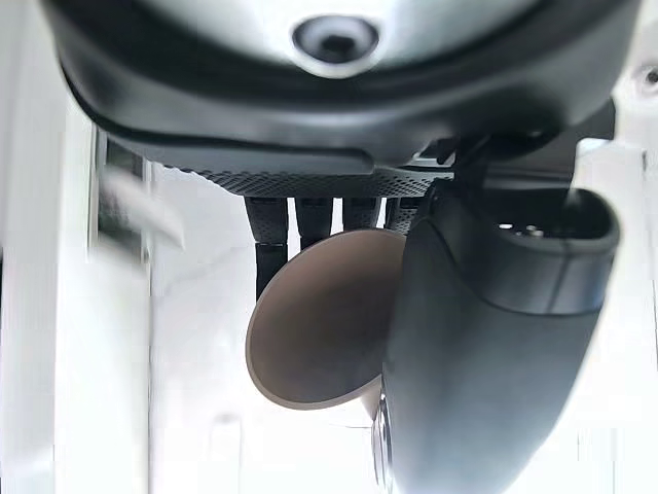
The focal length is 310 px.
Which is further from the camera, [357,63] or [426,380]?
[426,380]

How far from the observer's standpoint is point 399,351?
81mm

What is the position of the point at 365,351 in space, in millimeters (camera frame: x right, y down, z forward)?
(10, 39, 134)

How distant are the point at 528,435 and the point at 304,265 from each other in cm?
10.3

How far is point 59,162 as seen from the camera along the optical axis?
30.2cm

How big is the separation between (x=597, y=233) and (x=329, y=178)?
0.067m

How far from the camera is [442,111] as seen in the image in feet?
0.164

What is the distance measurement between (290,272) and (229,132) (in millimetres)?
90

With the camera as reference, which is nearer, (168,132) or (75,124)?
(168,132)

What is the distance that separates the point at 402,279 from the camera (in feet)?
0.253

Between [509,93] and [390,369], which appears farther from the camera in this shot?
[390,369]

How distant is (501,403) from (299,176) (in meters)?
0.075

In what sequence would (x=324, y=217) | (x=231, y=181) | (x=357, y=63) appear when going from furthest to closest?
(x=324, y=217), (x=231, y=181), (x=357, y=63)

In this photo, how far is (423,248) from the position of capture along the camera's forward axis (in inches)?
2.72

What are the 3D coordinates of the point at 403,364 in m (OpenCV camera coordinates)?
(0.015, 0.027, 0.079)

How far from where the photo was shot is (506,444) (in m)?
0.064

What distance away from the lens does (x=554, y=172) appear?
0.053 m

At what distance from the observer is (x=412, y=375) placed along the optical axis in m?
0.074

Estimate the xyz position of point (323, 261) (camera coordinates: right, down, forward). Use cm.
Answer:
(-0.9, 0.1, 14.4)

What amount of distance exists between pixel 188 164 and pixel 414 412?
0.076 meters

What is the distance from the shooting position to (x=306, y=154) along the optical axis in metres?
0.062

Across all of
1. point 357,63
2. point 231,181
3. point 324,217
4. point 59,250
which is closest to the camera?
point 357,63
